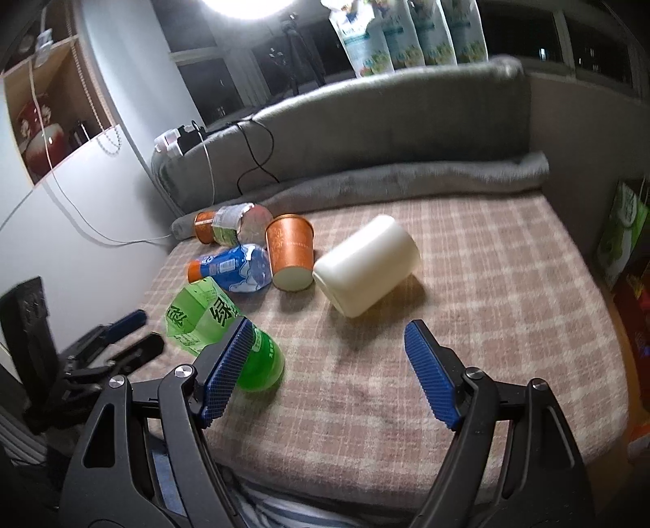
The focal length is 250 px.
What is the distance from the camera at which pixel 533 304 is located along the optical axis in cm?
18.4

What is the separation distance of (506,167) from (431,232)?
0.17 meters

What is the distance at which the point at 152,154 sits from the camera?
1.791 feet

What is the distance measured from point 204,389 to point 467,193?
0.41 metres

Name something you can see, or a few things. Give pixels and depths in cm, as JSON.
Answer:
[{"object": "blue-orange cup", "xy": [232, 270], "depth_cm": 30.9}, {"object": "white cup", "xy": [366, 270], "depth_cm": 22.6}, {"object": "orange cup", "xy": [291, 254], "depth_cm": 29.6}]

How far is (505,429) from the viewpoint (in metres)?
0.12

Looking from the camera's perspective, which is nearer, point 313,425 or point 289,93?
point 313,425

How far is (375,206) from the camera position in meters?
0.40

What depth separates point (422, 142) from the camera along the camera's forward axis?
0.36 meters

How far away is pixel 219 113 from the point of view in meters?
0.91

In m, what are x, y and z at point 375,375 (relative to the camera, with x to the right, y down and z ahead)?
(0.044, 0.107, 0.205)

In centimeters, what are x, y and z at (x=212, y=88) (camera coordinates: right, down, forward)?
(-50.6, -74.7, 84.4)

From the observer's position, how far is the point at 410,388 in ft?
0.60

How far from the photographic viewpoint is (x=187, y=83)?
2.220ft

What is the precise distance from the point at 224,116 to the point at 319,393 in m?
1.16

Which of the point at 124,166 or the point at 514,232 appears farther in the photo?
the point at 124,166

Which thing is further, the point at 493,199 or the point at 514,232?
the point at 493,199

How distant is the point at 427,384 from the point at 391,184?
1.126 feet
